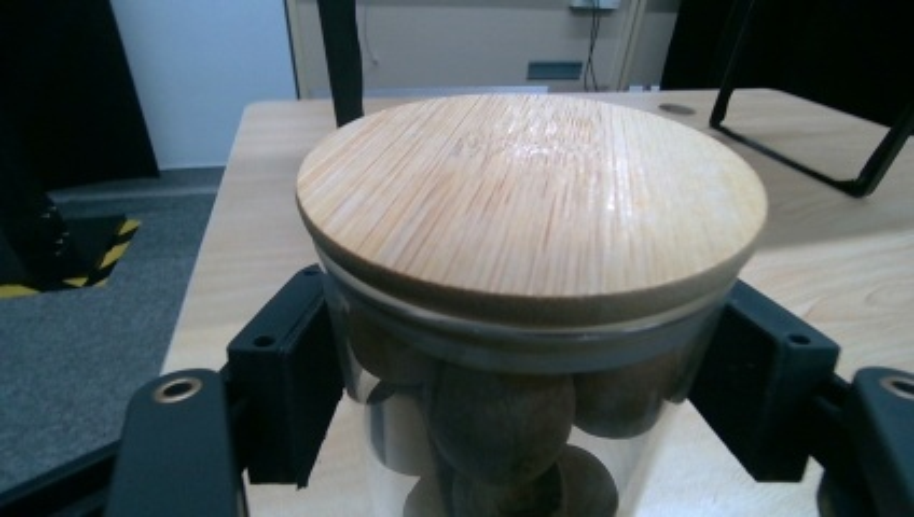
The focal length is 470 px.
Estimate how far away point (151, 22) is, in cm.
139.2
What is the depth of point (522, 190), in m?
0.07
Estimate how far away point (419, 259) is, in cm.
5.4
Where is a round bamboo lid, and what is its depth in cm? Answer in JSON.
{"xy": [537, 210], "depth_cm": 6.2}
